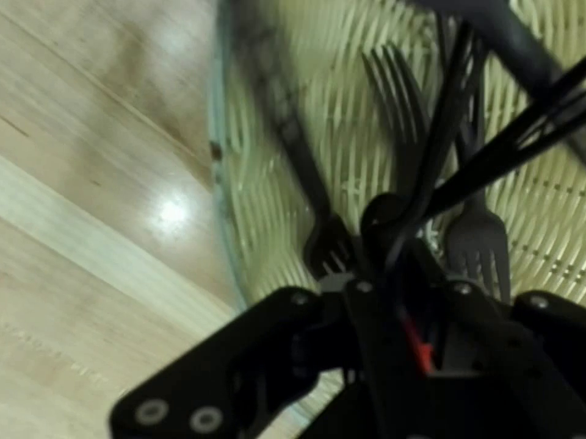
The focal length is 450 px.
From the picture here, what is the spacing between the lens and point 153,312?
0.753ft

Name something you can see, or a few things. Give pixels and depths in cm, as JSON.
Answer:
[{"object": "fork", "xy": [400, 104], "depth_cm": 18.3}]

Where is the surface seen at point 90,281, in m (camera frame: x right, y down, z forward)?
(-0.099, 0.030, 0.222)

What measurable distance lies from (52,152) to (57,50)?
0.140 feet

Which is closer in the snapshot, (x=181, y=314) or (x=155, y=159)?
(x=155, y=159)

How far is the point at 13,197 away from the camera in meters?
0.203

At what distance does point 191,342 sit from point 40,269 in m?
0.081

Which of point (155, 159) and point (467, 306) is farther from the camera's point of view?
point (155, 159)

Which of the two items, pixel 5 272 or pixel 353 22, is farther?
pixel 5 272

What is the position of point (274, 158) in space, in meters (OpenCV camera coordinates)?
(-0.008, -0.027, 0.198)

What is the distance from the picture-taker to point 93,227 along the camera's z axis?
209 mm

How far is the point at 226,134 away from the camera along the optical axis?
188 millimetres

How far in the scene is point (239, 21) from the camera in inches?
6.70

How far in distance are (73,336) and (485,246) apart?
0.688 ft

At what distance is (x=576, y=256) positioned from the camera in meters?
0.201

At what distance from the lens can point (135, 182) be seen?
19.9 cm

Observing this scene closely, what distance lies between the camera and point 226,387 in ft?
0.290

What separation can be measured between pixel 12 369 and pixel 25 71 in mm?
161
